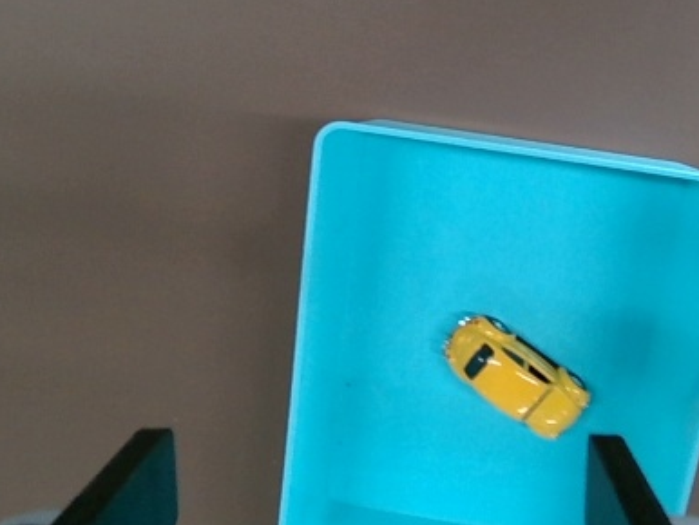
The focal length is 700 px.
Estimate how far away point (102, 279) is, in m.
0.513
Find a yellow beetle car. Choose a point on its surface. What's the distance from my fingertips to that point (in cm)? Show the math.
Where the fingertips would meet: pixel (387, 449), depth ≈ 16.4 cm
Yellow beetle car: pixel (491, 359), depth ≈ 47.2 cm
Forward = object depth − fingertip depth = 47.2 − 16.4 = 30.8 cm
Right of the fingertips ≈ 5.0 cm
Down from the fingertips ≈ 5.1 cm
Straight-line distance = √(forward² + right² + down²) = √(30.8² + 5.0² + 5.1²) = 31.6 cm
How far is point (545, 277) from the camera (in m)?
0.488
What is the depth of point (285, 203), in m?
0.490
